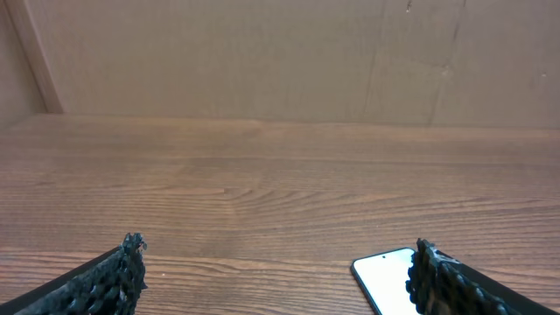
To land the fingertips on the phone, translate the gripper 0.100 metres right, 0.153 metres down and 0.134 metres forward.
